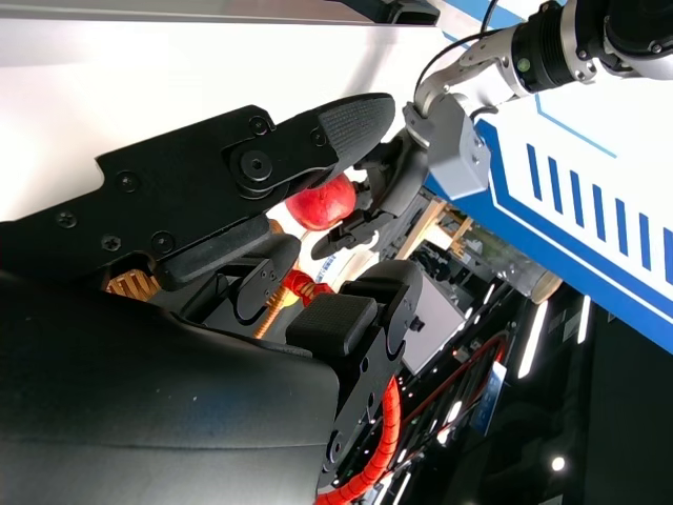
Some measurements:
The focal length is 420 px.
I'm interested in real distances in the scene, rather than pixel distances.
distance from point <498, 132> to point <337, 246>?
About 72.2 centimeters

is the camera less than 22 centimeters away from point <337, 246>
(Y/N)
N

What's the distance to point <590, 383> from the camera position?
About 338.5 centimeters

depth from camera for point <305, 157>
About 9.2 centimeters

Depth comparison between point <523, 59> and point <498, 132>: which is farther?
Point <498, 132>

